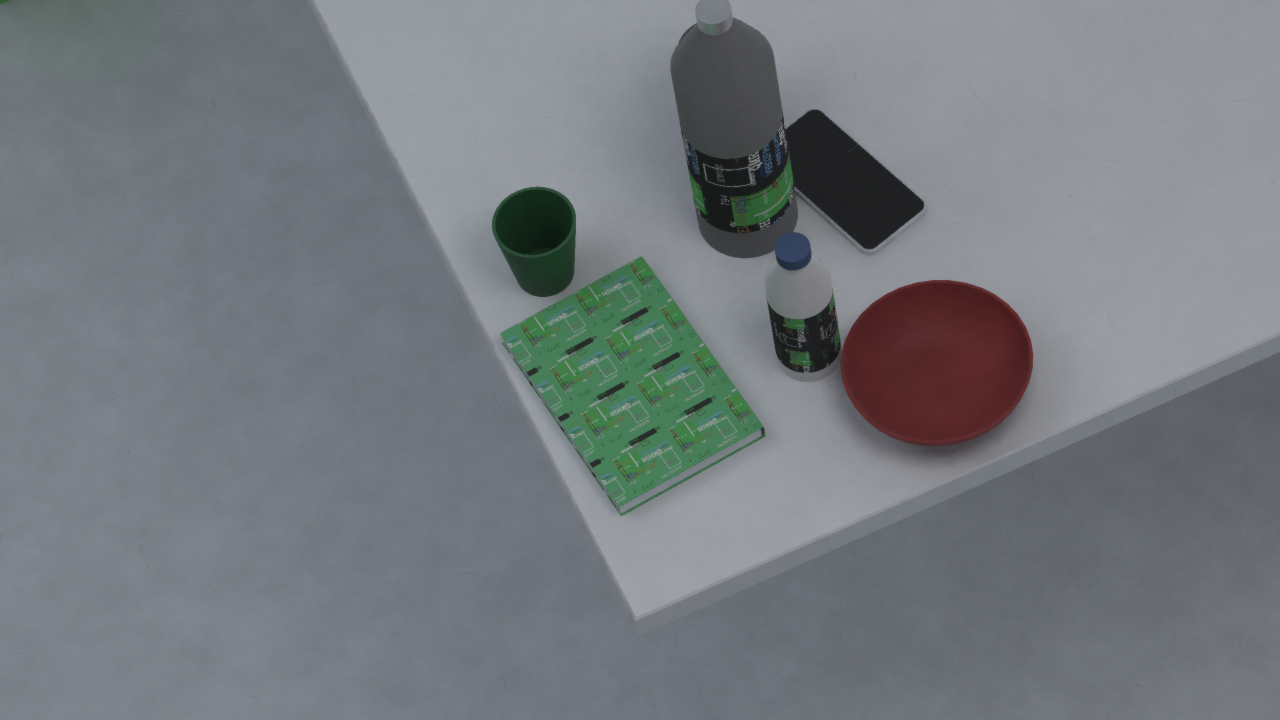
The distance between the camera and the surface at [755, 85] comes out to 4.84 m.
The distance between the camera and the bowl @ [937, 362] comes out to 4.95 m.
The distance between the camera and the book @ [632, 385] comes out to 4.96 m.
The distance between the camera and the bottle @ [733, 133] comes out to 4.87 m.
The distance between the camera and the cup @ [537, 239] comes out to 5.05 m.
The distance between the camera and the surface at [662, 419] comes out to 4.93 m.
